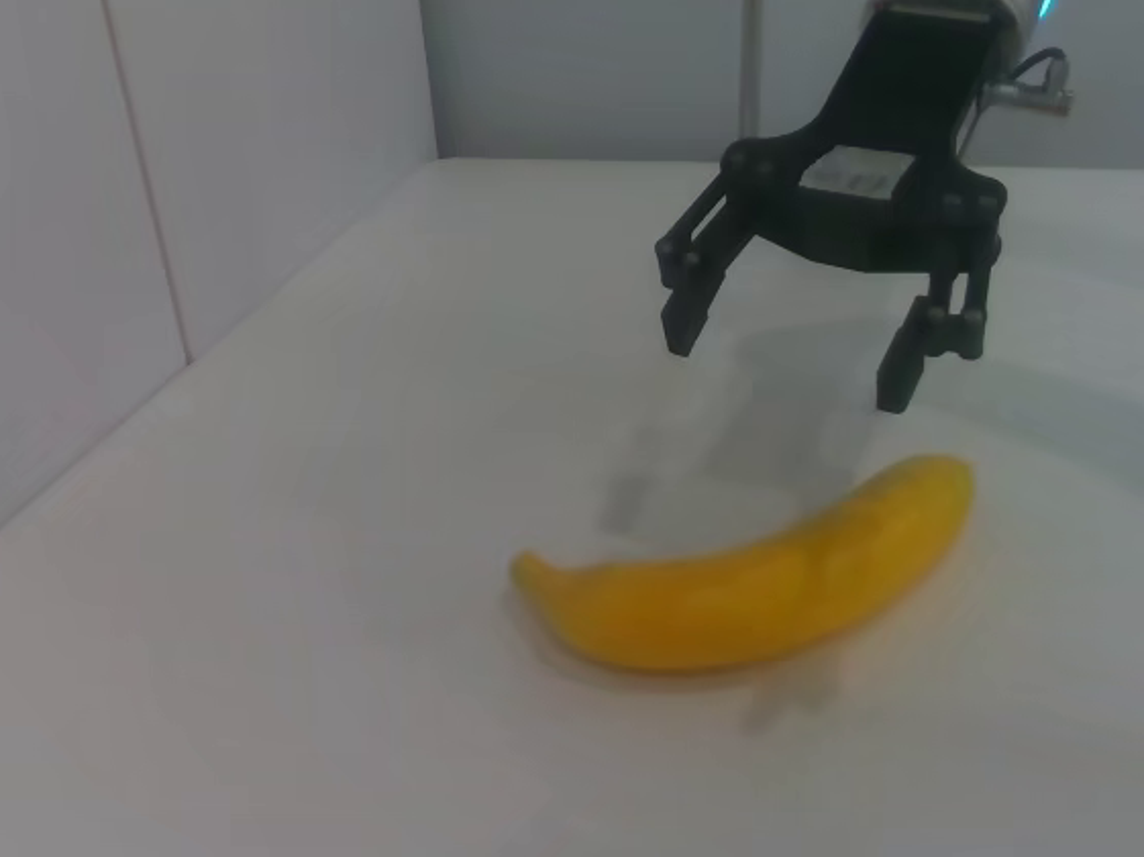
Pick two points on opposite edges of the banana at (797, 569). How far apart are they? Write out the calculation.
True span ≈ 15.9 cm
Edges: (552, 629), (962, 530)
Span in the image = √((962 − 552)² + (629 − 530)²) = 422 px
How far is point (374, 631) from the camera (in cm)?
46.2
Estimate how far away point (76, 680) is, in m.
0.455
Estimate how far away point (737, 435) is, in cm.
55.7
